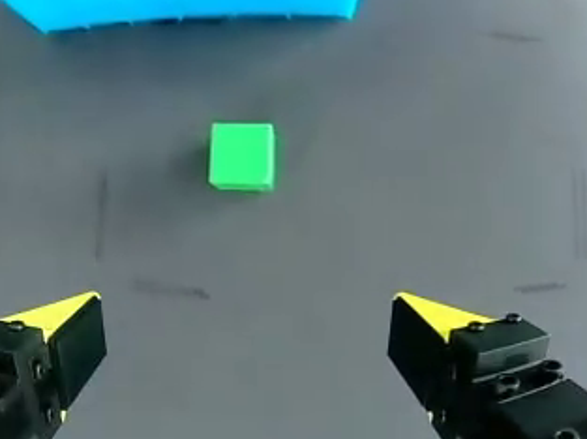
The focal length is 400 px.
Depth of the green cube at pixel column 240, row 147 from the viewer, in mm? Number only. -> 192
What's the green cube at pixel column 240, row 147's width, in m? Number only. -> 0.031
